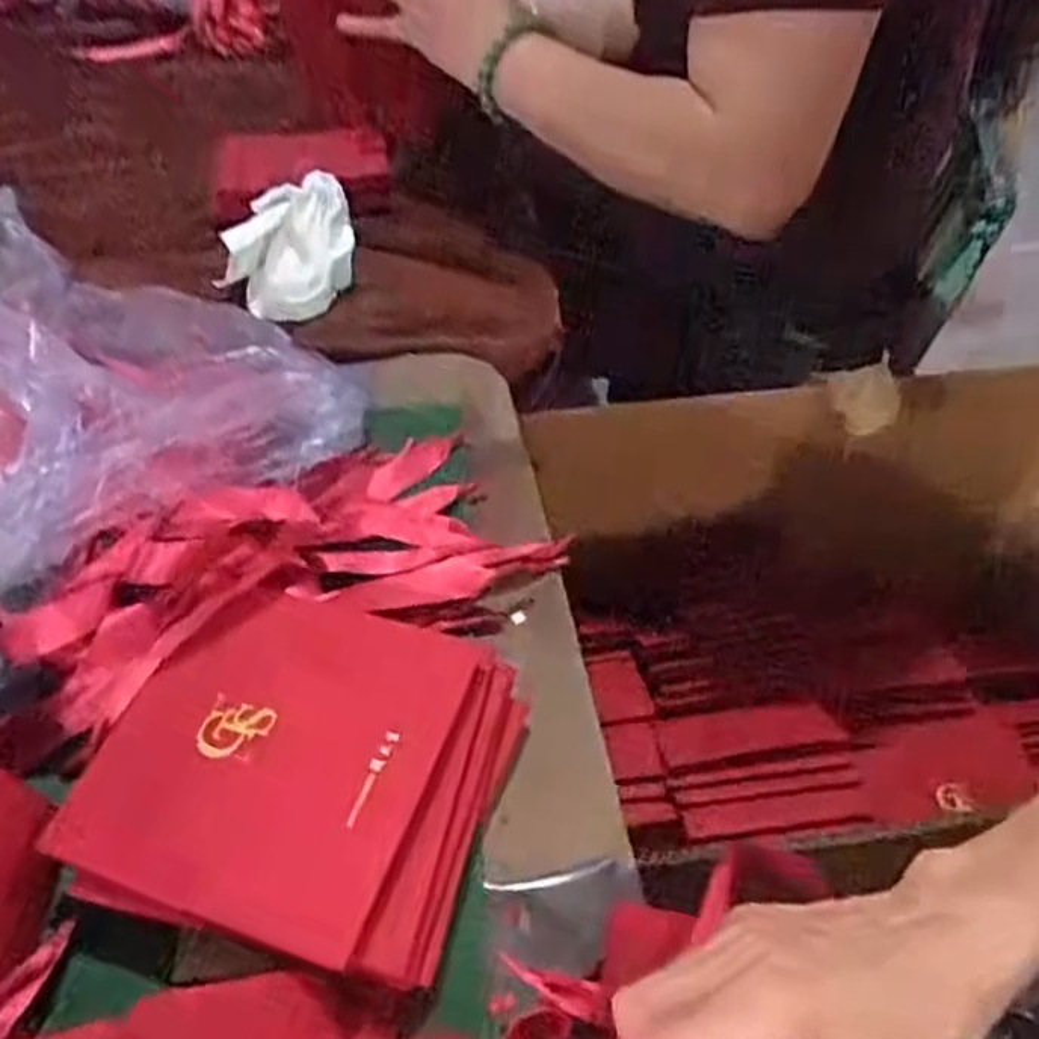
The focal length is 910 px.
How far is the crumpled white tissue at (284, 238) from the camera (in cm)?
66.2
